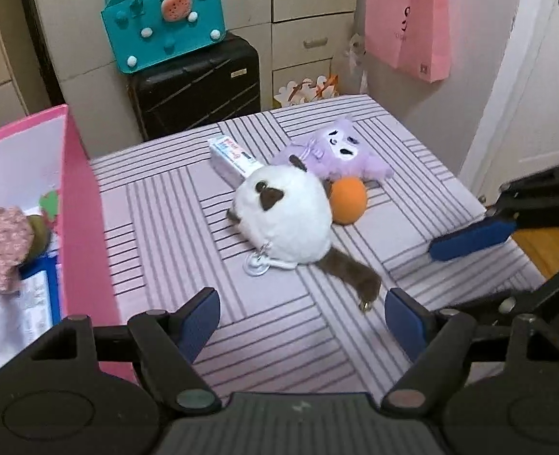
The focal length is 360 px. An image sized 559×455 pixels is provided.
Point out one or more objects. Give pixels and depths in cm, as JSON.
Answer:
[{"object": "white plush", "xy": [283, 221], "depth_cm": 27.5}]

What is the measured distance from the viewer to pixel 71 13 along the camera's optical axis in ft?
2.381

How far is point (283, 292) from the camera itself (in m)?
0.296

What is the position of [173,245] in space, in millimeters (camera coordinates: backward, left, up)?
(-326, 98, -17)

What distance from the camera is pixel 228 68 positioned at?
881 millimetres

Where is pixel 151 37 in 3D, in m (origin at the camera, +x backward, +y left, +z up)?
(-0.759, 0.322, 0.461)

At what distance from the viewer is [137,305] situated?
0.935ft

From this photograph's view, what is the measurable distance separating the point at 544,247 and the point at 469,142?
1.990 ft

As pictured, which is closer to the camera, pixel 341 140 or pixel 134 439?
pixel 134 439

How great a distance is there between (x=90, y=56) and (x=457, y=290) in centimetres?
105.1

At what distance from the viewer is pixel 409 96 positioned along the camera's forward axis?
1079mm

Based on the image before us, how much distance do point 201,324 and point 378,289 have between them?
19.9 cm

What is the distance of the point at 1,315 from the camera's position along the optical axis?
8.74 inches

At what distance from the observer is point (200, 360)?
258mm

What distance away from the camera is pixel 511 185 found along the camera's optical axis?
0.682 feet

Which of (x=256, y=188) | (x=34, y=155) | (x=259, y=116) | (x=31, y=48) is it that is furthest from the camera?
(x=31, y=48)

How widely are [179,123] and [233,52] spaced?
0.785ft

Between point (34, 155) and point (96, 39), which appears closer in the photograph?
point (34, 155)
